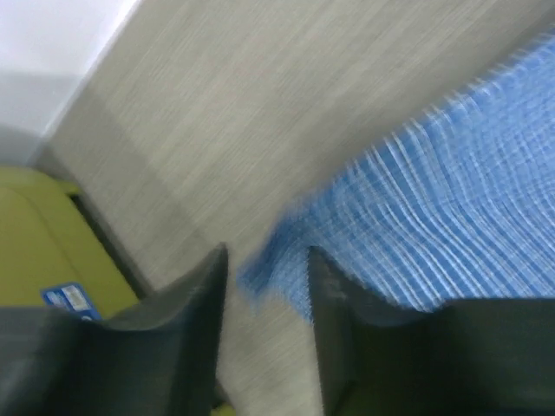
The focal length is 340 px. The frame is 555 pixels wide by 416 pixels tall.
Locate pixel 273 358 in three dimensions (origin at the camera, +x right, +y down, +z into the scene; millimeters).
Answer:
(-4, 111, 254)

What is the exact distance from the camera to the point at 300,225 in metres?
0.239

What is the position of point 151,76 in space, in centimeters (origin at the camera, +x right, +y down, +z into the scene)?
(-10.7, -11.2, 28.5)

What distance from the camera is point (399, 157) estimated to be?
0.693 feet

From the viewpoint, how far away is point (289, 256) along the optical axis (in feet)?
0.801

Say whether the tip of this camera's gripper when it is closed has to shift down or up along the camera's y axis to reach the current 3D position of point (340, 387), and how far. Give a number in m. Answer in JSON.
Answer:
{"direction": "down", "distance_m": 0.023}

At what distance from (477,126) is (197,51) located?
0.207 m

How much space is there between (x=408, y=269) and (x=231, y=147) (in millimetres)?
151

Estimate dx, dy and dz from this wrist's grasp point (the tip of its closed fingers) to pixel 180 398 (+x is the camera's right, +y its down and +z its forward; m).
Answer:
(-0.017, 0.021, -0.080)

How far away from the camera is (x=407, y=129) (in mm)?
209

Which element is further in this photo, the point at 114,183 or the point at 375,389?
the point at 114,183

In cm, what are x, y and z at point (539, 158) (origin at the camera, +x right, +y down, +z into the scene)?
(14.3, -2.8, 18.4)

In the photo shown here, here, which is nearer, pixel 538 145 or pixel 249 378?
pixel 538 145

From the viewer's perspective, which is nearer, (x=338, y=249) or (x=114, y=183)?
(x=338, y=249)

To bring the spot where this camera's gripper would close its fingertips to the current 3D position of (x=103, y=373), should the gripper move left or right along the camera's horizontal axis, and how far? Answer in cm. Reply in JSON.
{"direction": "left", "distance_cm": 1.9}

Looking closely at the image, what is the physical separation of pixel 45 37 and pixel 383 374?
0.335m

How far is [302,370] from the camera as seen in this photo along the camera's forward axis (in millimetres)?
246

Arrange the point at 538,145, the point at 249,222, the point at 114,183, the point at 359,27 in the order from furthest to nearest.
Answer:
the point at 114,183 → the point at 249,222 → the point at 359,27 → the point at 538,145

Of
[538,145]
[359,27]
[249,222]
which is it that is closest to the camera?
[538,145]

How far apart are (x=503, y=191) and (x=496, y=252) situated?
3.6 centimetres

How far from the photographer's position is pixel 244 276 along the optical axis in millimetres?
259

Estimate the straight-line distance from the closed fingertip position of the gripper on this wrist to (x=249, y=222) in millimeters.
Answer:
108

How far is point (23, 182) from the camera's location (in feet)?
0.886

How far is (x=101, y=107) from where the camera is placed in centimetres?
30.8

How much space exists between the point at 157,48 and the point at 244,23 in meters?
0.082

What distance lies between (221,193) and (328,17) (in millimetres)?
144

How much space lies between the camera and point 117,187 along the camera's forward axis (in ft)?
1.000
